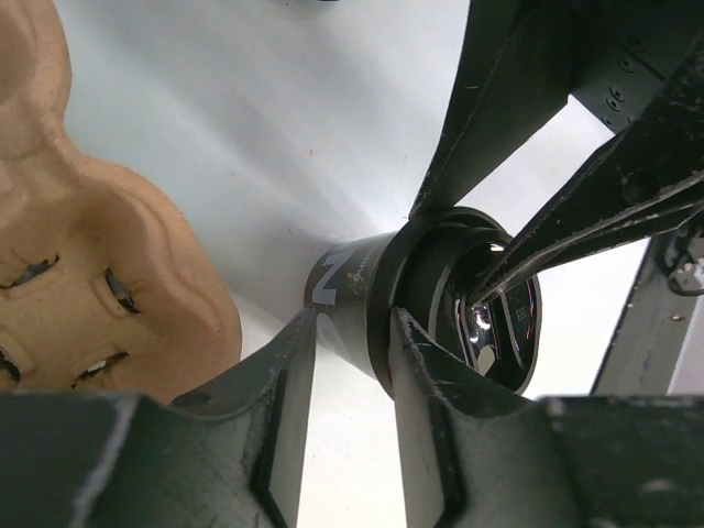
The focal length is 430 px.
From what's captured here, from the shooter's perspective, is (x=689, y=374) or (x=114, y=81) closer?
(x=114, y=81)

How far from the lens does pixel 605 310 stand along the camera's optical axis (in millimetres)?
405

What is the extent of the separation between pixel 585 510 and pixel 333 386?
0.231 meters

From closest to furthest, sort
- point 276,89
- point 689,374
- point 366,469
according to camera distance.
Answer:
point 276,89 → point 366,469 → point 689,374

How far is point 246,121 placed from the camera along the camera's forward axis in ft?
0.733

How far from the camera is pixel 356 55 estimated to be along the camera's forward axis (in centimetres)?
25.7

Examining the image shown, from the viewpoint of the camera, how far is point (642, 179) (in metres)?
0.100

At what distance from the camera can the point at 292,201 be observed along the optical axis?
0.238m

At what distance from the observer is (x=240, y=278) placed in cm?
22.3

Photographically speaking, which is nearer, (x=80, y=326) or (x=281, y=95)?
(x=80, y=326)

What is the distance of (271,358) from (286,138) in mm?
165

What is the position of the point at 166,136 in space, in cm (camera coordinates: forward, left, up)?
(20.4, 9.0, 6.2)

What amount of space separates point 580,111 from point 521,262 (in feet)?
1.014

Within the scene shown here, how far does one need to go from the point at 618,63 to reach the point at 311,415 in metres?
0.215

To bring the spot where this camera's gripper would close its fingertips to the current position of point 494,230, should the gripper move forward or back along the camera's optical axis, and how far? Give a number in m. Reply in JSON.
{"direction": "forward", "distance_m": 0.020}

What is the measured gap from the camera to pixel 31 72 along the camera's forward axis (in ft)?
0.418

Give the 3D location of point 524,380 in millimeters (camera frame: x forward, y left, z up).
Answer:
(174, -69, -46)

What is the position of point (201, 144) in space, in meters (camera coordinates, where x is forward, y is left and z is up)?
(0.212, 0.076, 0.061)

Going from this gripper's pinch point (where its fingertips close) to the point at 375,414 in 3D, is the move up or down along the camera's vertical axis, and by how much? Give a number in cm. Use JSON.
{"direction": "down", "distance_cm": 7.4}

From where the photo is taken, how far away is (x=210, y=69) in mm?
213

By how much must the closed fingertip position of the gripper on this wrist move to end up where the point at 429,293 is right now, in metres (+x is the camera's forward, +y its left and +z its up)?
(0.001, -0.028, 0.009)

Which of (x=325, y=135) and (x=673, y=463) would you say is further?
(x=325, y=135)

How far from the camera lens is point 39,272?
0.164 m

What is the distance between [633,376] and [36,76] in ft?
1.671

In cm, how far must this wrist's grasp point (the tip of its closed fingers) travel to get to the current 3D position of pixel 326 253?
9.7

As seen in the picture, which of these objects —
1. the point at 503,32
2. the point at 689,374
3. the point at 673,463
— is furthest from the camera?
the point at 689,374
